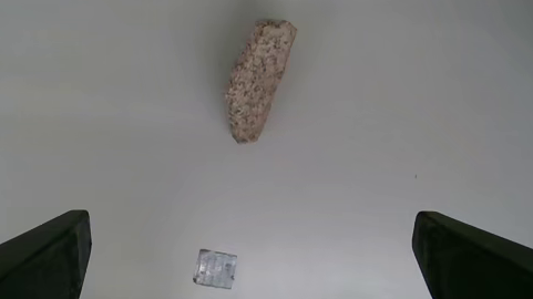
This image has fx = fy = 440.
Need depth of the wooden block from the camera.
approx. 8.6 inches

